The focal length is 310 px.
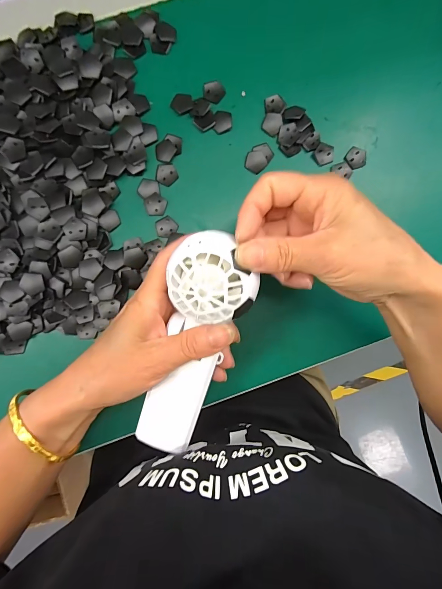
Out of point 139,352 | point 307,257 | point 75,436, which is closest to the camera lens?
point 307,257

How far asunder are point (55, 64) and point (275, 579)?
383mm

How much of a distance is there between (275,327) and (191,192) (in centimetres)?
14.5

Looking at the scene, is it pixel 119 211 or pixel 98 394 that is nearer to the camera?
pixel 98 394

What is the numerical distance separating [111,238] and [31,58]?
0.521 ft

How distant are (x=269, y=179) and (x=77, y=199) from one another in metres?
0.169

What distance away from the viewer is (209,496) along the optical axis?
0.186 meters

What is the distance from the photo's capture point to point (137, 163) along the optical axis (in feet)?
0.875

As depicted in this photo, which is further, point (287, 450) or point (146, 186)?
point (146, 186)

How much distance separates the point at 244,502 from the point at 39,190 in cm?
27.3

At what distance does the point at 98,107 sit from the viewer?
26.6cm

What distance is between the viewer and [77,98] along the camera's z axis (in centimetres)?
26.0

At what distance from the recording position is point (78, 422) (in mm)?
217

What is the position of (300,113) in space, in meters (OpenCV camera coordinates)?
(0.070, -0.158, 0.272)

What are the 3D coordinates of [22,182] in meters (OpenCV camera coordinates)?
(-0.160, -0.090, 0.252)

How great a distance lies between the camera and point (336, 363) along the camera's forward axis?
41.68 inches

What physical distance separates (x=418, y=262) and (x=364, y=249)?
3.3cm

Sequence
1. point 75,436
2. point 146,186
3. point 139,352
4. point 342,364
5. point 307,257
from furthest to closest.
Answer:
1. point 342,364
2. point 146,186
3. point 75,436
4. point 139,352
5. point 307,257

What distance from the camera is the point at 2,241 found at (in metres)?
0.262

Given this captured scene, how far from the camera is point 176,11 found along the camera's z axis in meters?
0.270

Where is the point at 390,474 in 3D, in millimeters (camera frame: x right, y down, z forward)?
(555, 588, 1018)

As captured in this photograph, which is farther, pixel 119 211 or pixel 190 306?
pixel 119 211

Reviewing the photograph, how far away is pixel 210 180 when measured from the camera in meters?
0.276
